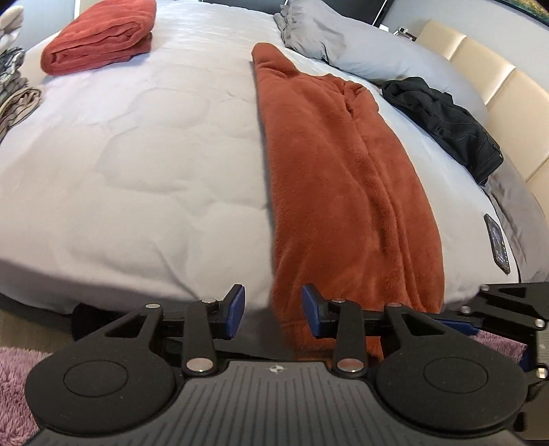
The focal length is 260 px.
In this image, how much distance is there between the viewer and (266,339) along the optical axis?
22.3 cm

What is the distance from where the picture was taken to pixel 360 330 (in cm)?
7.7

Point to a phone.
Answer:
(497, 243)

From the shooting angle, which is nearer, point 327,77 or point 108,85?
point 108,85

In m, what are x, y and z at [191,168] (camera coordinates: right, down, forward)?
(-0.091, -0.067, 0.268)

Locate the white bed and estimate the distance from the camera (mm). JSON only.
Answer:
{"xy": [137, 154], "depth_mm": 253}

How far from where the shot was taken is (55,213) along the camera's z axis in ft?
0.597

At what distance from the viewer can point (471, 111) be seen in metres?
0.756

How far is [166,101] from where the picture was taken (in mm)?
321

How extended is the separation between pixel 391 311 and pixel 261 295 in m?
0.146

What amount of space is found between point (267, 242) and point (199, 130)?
178mm

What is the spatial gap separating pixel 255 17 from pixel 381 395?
1.394 m

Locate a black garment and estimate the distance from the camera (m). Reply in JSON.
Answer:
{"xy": [442, 120], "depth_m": 0.561}

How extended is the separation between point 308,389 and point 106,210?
23.6 cm

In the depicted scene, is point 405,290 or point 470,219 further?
point 470,219

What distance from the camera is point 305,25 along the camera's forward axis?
2.339 ft

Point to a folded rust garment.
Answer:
(100, 34)

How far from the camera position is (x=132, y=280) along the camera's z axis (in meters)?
0.194

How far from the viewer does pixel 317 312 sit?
0.107 metres

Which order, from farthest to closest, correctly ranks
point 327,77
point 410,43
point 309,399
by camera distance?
point 410,43 > point 327,77 > point 309,399

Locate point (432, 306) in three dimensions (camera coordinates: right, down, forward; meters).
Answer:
(0.170, 0.083, 0.230)
